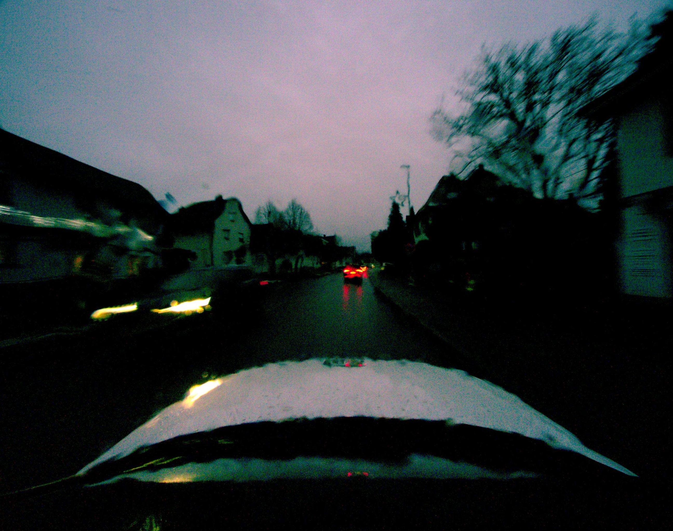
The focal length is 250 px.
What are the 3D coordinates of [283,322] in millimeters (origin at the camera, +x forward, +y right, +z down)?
(6906, -1592, 1577)

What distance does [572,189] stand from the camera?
14930 mm

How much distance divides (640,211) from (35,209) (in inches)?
949

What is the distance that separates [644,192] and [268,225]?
2752 centimetres

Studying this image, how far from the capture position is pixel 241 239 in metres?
36.0

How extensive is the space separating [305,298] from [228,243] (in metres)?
25.0

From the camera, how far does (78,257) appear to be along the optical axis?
14316 millimetres

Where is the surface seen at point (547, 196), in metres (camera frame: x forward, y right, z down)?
(15.54, 12.74, -4.14)

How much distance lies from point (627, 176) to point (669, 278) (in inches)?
126

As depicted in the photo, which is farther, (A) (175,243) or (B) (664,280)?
(A) (175,243)

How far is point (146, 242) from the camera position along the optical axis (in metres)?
19.5

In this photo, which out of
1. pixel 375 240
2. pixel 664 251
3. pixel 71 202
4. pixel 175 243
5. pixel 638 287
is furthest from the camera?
pixel 375 240

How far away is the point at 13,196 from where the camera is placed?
1160cm

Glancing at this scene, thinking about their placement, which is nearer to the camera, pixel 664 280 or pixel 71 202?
pixel 664 280

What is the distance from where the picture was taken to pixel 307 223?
39238 mm

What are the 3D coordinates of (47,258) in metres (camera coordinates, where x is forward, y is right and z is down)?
(12.85, -14.97, -0.30)

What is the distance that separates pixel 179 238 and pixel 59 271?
18.9 meters

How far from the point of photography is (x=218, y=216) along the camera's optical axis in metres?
31.1

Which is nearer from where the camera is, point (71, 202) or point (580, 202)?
point (71, 202)

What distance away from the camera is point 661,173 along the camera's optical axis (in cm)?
696

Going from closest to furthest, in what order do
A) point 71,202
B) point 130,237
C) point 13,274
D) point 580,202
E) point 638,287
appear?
1. point 638,287
2. point 13,274
3. point 71,202
4. point 580,202
5. point 130,237

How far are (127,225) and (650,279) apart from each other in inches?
1040

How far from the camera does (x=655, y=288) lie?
7.15m
